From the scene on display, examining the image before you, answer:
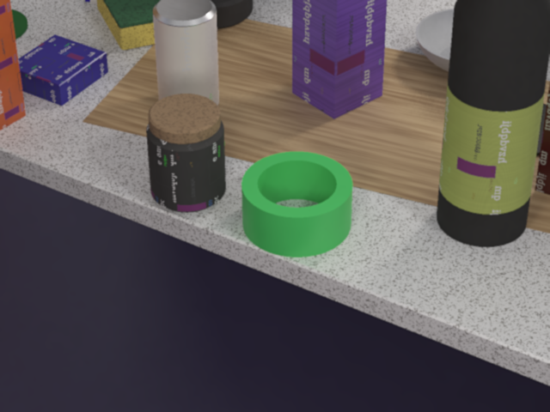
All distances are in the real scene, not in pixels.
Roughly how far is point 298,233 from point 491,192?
18.2 centimetres

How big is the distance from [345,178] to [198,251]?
3.990ft

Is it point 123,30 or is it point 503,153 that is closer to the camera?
point 503,153

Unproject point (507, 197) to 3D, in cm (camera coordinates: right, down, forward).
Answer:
(21.6, -0.8, 129.0)

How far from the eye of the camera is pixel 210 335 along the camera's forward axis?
2350 mm

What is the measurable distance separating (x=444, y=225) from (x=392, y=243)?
0.05m

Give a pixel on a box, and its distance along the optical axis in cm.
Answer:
(61, 69), 153.1 cm

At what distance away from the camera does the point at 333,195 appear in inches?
51.65

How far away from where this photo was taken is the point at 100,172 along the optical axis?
4.670 feet

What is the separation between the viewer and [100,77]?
1.57m

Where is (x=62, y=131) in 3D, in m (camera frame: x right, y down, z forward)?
(-0.227, -0.079, 1.483)

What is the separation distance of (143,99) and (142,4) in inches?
6.06

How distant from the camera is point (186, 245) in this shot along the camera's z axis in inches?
100.02

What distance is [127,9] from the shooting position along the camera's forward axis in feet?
5.31

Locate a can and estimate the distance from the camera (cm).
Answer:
(186, 48), 144.0 cm

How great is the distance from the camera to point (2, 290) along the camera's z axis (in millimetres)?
2444

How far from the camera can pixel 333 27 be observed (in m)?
1.43

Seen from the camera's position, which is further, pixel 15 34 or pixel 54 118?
pixel 15 34

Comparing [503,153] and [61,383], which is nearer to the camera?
[503,153]
